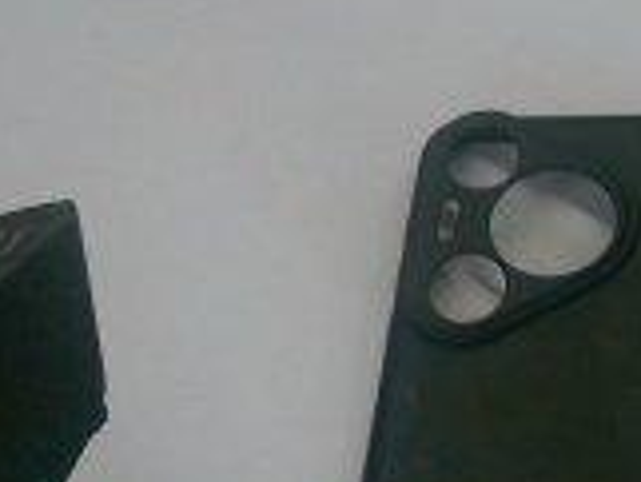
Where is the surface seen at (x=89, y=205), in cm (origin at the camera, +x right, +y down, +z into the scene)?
(-6.5, -1.0, 25.9)

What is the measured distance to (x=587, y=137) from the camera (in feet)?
0.67

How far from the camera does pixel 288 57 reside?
26.6 centimetres

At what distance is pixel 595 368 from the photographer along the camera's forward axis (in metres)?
0.17

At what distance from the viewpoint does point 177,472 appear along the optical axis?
0.20 meters

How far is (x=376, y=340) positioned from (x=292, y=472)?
0.117ft

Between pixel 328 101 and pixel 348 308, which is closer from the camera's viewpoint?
pixel 348 308

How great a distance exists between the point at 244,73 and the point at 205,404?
10.6 centimetres

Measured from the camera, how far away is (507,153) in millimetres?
212

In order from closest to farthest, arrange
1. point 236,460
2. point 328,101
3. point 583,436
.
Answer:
1. point 583,436
2. point 236,460
3. point 328,101

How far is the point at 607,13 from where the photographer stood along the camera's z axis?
237mm

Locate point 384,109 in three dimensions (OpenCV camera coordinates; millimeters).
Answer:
(19, -37, 243)

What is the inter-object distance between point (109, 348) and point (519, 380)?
10.8 centimetres

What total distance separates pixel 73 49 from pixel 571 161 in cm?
17.6

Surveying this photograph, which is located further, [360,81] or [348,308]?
[360,81]

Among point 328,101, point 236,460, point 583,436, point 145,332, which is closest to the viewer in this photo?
point 583,436

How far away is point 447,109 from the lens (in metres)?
0.24

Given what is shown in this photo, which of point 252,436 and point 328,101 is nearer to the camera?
point 252,436

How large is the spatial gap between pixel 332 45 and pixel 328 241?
0.228 feet

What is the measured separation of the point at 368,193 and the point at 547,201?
4.9 cm

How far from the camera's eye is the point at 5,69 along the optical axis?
304mm

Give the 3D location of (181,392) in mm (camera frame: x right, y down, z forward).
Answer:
(-33, 37, 216)

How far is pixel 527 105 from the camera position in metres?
0.23
